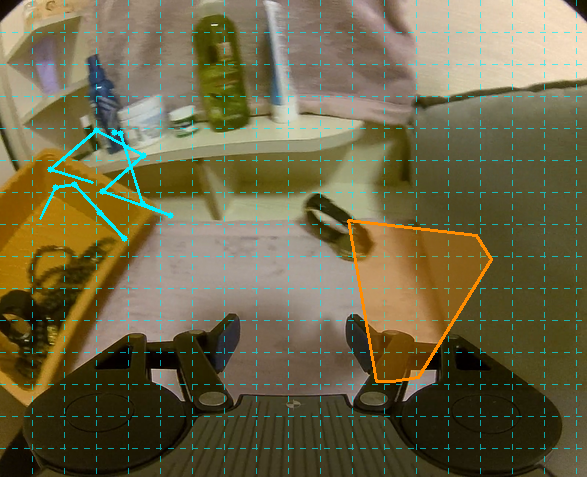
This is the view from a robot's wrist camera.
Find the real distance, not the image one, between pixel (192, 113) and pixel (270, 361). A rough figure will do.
About 11 in.

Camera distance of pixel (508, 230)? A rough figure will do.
I'd estimate 5 in.

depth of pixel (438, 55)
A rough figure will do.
About 9 in from the camera.

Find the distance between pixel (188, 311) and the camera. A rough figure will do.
I'd estimate 9 in.

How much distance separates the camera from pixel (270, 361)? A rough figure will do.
Looks like 8 in.

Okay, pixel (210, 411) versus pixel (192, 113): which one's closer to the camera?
It looks like pixel (210, 411) is nearer.

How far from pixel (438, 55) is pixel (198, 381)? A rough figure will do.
approx 15 in

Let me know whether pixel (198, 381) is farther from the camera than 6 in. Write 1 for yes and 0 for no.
0

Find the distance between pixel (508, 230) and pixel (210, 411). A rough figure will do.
The distance is about 7 in.

